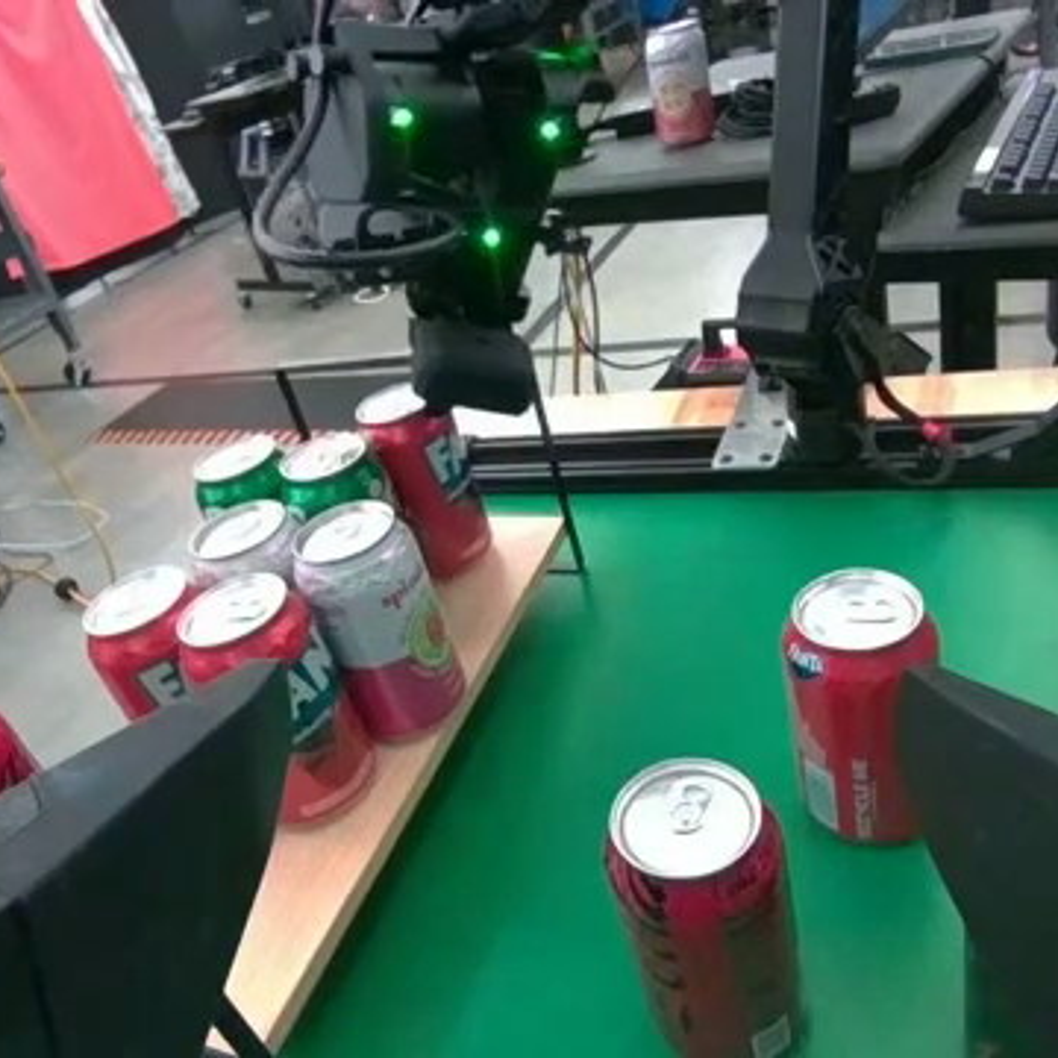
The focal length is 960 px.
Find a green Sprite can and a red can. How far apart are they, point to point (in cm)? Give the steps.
Green Sprite can: at (236, 474), depth ≈ 58.2 cm
Red can: at (862, 630), depth ≈ 39.7 cm
Gap in the image plane ≈ 32.3 cm
Depth gap = 58.2 - 39.7 = 18.5 cm
Distance = sqrt(gap in the image plane^2 + depth gap^2) = sqrt(32.3^2 + 18.5^2) = 37.2 cm
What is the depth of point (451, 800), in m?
0.542
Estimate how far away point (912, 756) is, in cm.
10.3
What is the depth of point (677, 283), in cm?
337.7
